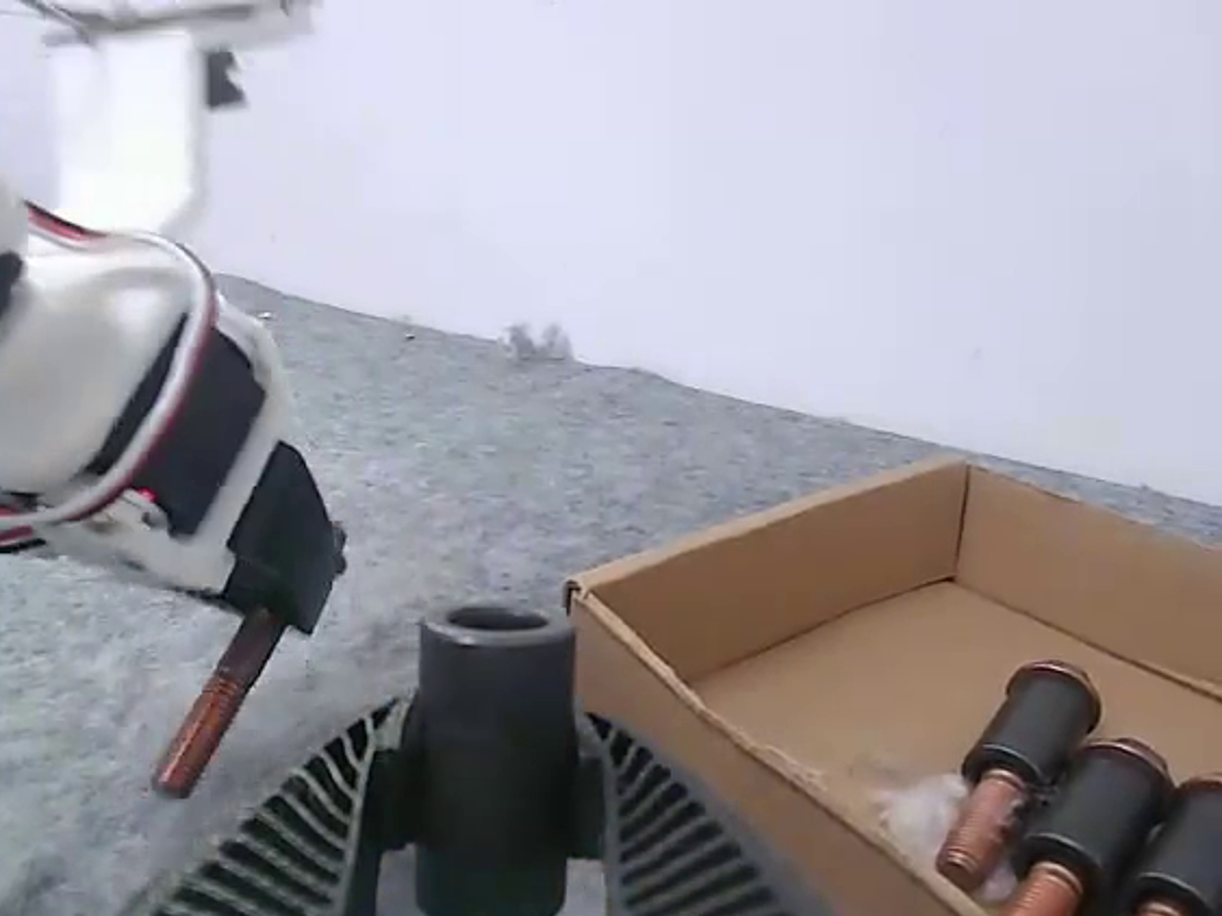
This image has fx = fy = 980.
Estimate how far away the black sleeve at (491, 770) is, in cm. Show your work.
Real size ~ 2.0 cm
Endpoints: (409, 770), (576, 770)
Size in the image = 576 - 409 = 167 px
Distance = focal length * real size / size in the image = 980 * 2.0 / 167 = 11.7 cm
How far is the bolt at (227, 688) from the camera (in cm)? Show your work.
Real size ~ 4.3 cm
Endpoints: (165, 793), (271, 616)
Size in the image = sqrt((271 - 165)**2 + (793 - 616)**2) = 206 px
Distance = focal length * real size / size in the image = 980 * 4.3 / 206 = 20.5 cm
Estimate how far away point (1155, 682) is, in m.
0.275
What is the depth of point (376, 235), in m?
0.651
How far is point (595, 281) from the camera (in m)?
0.563
